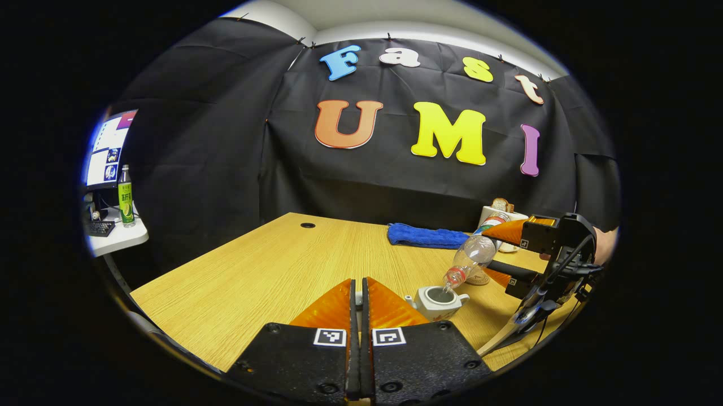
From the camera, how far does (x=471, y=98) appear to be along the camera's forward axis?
611mm

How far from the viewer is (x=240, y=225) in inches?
28.10

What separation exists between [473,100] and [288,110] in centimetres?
94.2

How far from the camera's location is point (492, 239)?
0.639 ft

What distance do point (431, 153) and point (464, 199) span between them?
264 mm

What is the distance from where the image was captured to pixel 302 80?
0.72 m

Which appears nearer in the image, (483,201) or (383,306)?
(383,306)

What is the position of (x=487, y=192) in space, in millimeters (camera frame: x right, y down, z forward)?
(567, -71, 651)

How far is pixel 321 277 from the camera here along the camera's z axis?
1.018ft

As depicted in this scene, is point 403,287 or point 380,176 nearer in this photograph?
point 403,287

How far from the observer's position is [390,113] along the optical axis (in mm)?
715

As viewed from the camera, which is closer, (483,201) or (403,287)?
(403,287)

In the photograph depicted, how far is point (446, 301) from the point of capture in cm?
18.7

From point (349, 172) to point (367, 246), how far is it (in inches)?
15.19

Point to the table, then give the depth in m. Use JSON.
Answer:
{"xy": [271, 270], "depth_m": 0.297}

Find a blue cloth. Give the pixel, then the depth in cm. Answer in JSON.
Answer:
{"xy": [426, 235], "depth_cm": 57.6}

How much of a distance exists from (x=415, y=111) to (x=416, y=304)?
0.82m

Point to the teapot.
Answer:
(436, 300)

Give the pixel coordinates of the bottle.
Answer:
[470,256]

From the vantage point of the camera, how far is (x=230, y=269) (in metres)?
0.26

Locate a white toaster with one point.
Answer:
(488, 213)

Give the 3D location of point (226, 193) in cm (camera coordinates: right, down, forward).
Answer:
(-57.9, -6.5, 63.2)
